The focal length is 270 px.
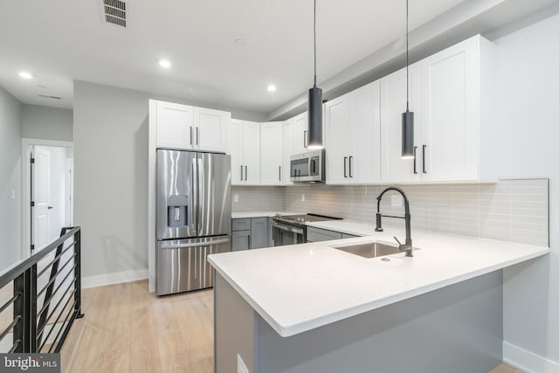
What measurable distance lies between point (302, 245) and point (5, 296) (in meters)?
3.68

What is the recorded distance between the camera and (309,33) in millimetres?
2303

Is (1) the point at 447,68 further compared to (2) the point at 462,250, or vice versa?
(1) the point at 447,68

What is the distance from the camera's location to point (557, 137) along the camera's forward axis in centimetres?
172

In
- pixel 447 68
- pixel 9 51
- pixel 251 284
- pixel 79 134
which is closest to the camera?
pixel 251 284

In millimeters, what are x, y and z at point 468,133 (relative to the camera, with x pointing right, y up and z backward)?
(1358, 383, -1903)

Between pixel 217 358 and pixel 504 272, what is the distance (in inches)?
83.8

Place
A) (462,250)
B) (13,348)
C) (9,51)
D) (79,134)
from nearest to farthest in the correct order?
(13,348) < (462,250) < (9,51) < (79,134)

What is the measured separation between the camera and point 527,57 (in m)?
1.86

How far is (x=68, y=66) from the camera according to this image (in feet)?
9.68

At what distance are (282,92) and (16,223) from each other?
447 cm

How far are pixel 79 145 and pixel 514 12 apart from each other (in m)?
4.48

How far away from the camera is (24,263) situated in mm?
1356

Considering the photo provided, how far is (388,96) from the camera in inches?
97.0

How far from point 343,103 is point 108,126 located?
120 inches

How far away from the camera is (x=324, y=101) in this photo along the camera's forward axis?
3461 mm

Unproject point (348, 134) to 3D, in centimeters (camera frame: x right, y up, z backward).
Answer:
(77, 58, -294)

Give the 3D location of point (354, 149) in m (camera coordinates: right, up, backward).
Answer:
(0.81, 0.40, -2.87)

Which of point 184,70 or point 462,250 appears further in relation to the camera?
point 184,70

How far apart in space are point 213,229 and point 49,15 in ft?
8.19

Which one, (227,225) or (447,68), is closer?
(447,68)

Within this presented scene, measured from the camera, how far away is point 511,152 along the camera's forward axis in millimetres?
1943

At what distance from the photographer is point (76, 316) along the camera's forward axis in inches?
101
